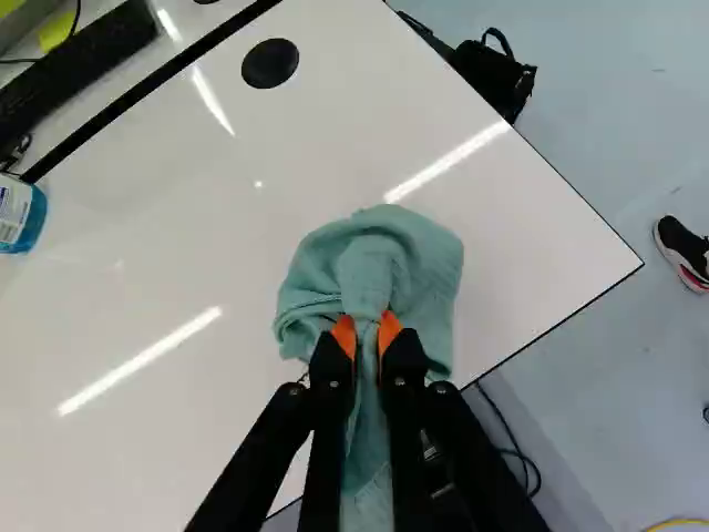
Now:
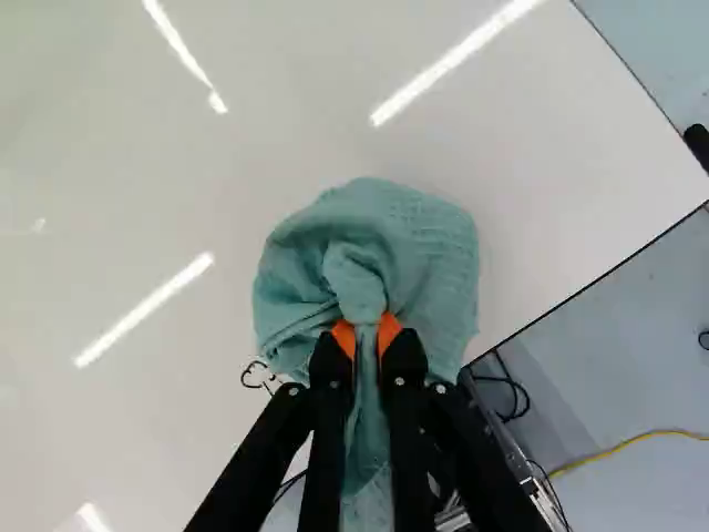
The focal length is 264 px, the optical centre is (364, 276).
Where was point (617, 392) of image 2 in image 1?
[631, 472]
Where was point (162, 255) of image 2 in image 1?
[250, 286]
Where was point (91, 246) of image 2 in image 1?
[196, 276]
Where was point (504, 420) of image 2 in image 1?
hidden
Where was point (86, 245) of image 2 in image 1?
[193, 275]
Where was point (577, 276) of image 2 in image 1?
[548, 317]
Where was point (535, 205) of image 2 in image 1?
[515, 267]
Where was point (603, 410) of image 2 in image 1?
[618, 492]
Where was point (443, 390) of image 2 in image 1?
on the gripper
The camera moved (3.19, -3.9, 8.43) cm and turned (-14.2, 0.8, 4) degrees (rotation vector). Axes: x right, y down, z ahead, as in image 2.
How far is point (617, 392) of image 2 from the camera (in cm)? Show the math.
Match in image 1: (631, 472)
Lens distortion: too large to triangulate
Depth ≈ 89.1 cm
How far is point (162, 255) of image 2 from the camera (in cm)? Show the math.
Match in image 1: (250, 286)
Lens distortion: small
Without the rotation = (250, 286) rotated by (14.2, -0.8, -4) degrees = (242, 228)
Shift in x = 242 - 162 = 80 px
Pixels from centre = 242 - 364 = -122 px
Depth = (focal length × move right - pixels from centre × move ahead) / shift = (264 × 3.19 - (-122) × 8.43) / 80 = (842.16 - (-1028.46)) / 80 = 1870.62 / 80 = 23.4 cm
